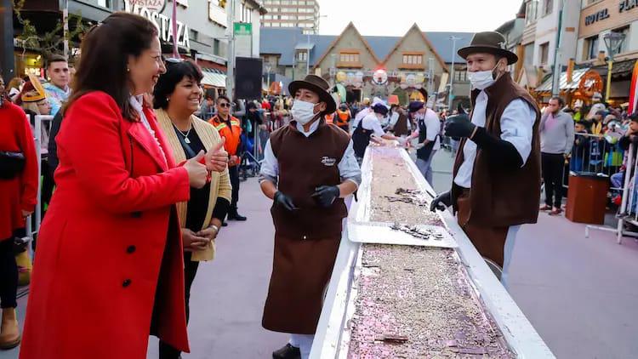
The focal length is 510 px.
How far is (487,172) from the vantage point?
3109mm

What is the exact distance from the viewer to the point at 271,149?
3.60 meters

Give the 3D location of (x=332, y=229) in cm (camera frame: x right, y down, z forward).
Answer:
(9, 34, 346)

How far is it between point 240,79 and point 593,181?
26.0ft

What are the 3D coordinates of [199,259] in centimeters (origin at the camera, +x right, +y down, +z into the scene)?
(-69, 46, 292)

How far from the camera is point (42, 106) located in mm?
5445

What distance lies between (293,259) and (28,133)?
2107 mm

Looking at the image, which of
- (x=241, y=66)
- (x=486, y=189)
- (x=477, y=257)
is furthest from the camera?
(x=241, y=66)

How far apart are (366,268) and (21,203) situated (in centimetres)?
267

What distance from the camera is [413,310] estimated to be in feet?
6.63

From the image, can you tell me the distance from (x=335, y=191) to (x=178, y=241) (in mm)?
1308

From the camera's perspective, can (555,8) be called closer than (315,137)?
No

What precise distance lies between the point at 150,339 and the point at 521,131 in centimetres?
298

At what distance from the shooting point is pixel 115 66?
191 cm

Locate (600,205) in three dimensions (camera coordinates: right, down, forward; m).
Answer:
(4.62, 0.43, 8.34)

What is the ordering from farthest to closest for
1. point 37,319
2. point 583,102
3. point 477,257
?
point 583,102 > point 477,257 > point 37,319

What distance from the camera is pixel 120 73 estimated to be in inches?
75.9

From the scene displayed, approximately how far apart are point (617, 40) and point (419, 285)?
17318 millimetres

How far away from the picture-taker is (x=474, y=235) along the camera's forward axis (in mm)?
3223

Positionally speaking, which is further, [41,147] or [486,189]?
[41,147]

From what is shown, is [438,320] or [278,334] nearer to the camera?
[438,320]

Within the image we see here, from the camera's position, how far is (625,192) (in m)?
7.36

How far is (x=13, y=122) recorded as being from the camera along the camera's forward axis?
3541mm
